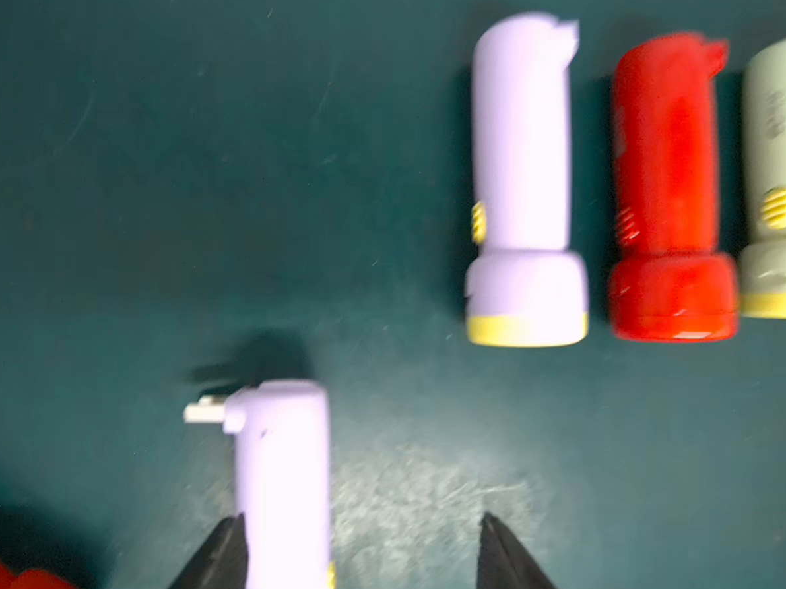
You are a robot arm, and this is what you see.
Would a move to the left bring the gripper in line with the lilac flashlight @ (x=284, y=514)? Format: JSON
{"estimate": true}
Does the TCP fall short of the lilac flashlight @ (x=284, y=514) after 33 mm along its heading? Format: JSON
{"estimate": true}
